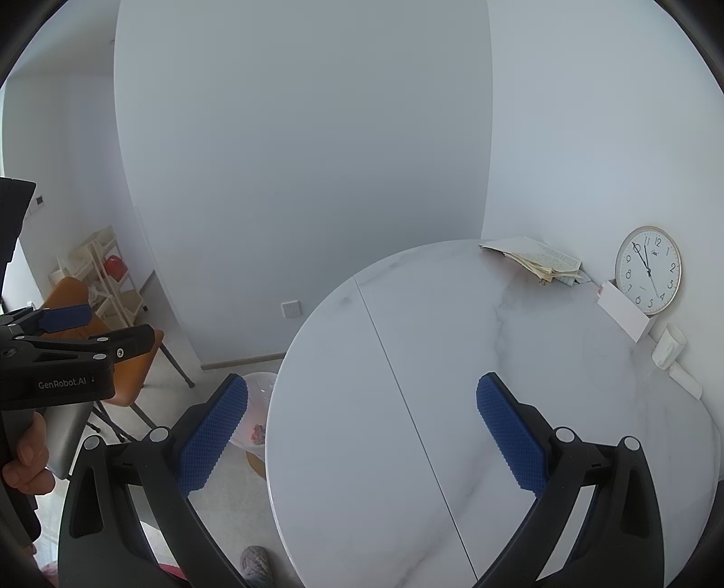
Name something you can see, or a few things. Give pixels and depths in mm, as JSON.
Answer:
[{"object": "table", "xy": [452, 385], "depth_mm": 459}]

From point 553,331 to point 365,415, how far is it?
0.472m

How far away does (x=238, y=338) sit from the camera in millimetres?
1362

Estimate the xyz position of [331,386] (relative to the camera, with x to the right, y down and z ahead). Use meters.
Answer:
(-0.053, 0.157, 0.472)

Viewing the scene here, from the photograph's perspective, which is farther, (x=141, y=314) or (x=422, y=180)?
(x=141, y=314)

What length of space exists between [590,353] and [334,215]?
1.023 meters

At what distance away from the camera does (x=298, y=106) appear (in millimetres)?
826

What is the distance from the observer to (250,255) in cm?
112.4

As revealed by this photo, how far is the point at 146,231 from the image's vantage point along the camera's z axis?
3.013 feet

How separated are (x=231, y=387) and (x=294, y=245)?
1.107 meters

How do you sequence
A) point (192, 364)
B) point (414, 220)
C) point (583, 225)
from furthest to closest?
point (192, 364)
point (414, 220)
point (583, 225)

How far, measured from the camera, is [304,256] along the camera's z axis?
3.910ft

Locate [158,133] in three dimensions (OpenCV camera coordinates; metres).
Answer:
(-0.780, -0.630, 0.711)

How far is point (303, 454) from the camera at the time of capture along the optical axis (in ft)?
1.202

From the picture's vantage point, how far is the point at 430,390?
0.456m

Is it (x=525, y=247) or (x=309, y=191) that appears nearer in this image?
(x=525, y=247)

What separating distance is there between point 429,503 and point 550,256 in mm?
789

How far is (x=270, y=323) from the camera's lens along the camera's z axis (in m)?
1.357
